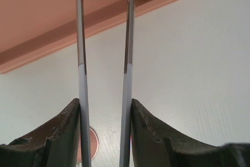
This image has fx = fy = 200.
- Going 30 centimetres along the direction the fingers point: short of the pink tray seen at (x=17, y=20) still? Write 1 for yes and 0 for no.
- 0
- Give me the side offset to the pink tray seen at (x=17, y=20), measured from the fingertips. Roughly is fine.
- Just about 12 centimetres to the left.
